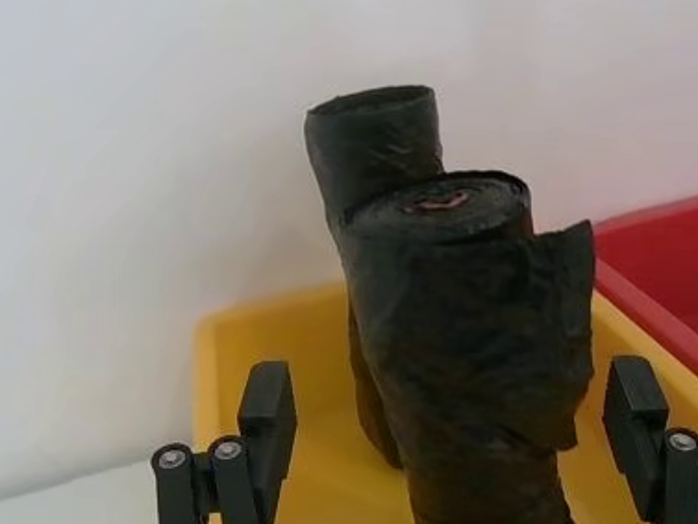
| the spot at x=428, y=376-the spot at x=621, y=189 closer to camera | The spot at x=428, y=376. |
| the spot at x=273, y=117 to the spot at x=406, y=26 straight line | 0.079 meters. |
| measured depth of the spot at x=341, y=491 | 0.348 meters. |
